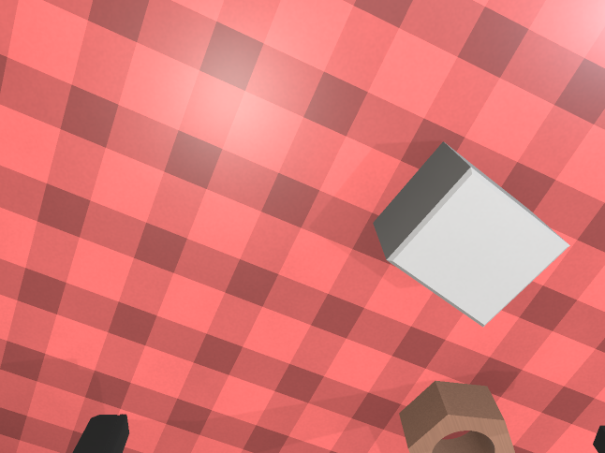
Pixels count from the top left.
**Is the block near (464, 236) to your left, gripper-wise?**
no

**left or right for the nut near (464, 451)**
right

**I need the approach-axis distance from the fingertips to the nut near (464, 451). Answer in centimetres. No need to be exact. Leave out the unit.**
2

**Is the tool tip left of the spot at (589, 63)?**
yes

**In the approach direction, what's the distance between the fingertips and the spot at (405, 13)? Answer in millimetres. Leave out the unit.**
25

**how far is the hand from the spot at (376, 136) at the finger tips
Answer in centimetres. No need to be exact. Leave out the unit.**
7

